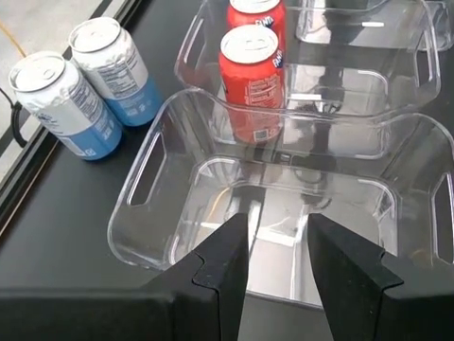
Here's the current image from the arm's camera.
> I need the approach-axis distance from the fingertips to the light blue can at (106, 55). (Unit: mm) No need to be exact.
239
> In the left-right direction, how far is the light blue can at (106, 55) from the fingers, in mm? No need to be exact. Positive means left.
164
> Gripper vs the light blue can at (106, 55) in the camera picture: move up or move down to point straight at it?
up
